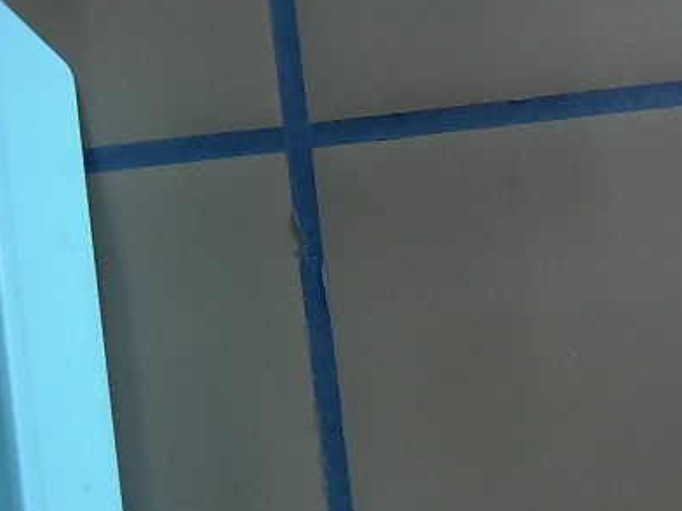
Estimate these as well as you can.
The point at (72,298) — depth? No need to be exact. 11 in
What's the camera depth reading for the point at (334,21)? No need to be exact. 13 in
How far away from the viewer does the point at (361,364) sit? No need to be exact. 13 in
